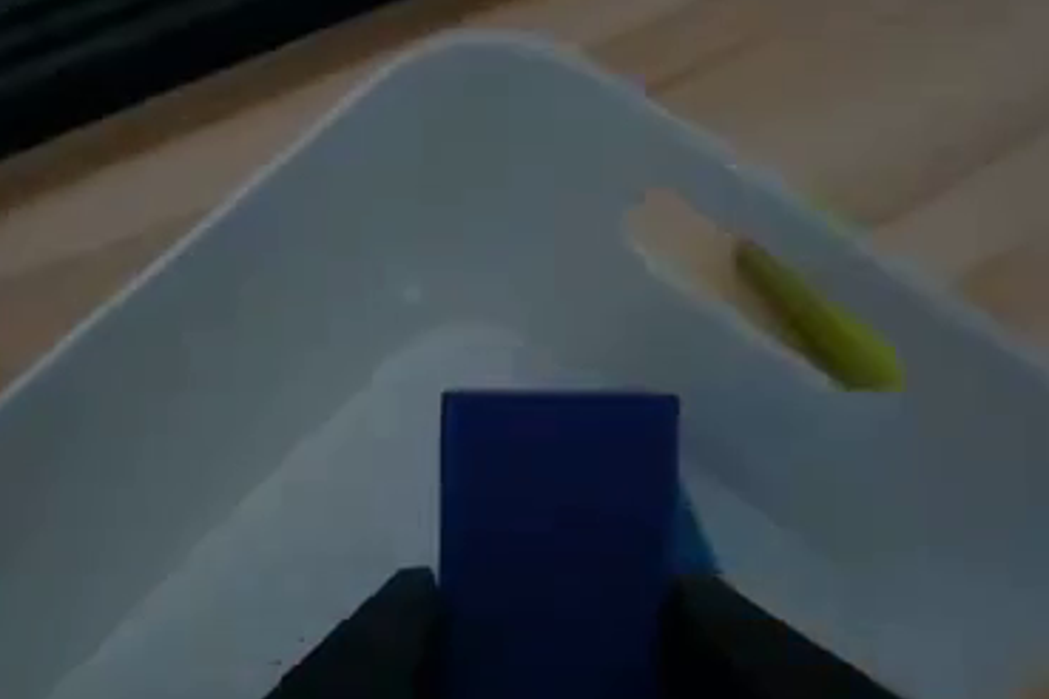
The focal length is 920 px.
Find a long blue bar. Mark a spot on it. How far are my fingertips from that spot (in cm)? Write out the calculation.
Where the fingertips would meet: at (555, 618), depth ≈ 11.0 cm
Long blue bar: at (547, 620), depth ≈ 8.8 cm
Forward = object depth - fingertip depth = 8.8 - 11.0 = -2.2 cm
Right of the fingertips ≈ -0.3 cm
Down from the fingertips ≈ -0.3 cm
Straight-line distance = sqrt(forward^2 + right^2 + down^2) = sqrt((-2.2)^2 + (-0.3)^2 + (-0.3)^2) = 2.2 cm
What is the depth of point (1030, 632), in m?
0.14
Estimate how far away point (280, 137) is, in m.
0.24
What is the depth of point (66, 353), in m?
0.13
